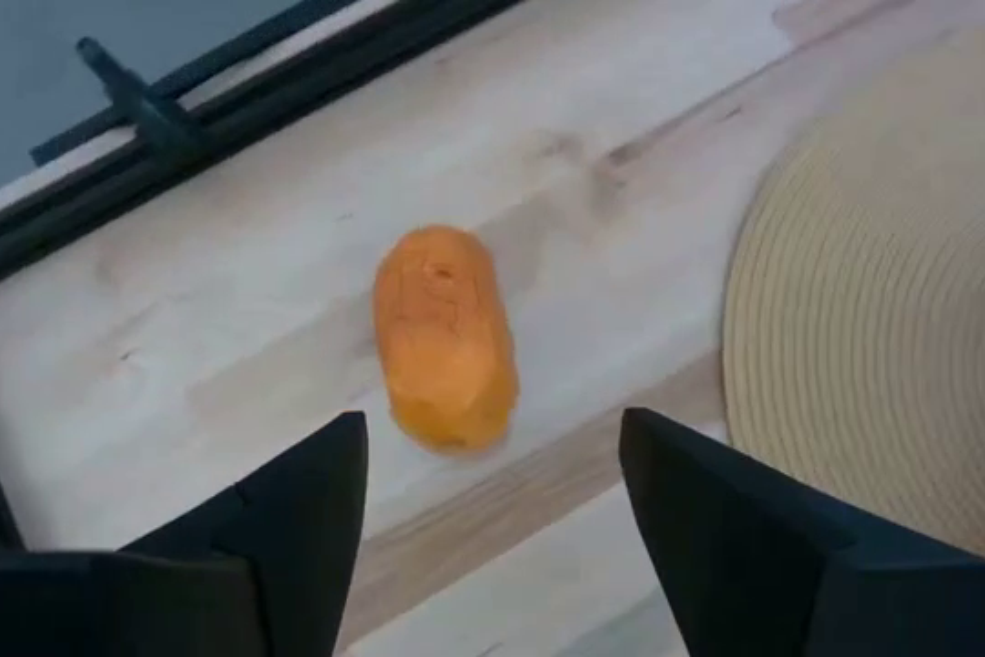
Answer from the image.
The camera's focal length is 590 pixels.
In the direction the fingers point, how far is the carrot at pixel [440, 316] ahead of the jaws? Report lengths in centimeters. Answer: about 10.8cm
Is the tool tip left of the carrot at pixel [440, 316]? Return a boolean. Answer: false
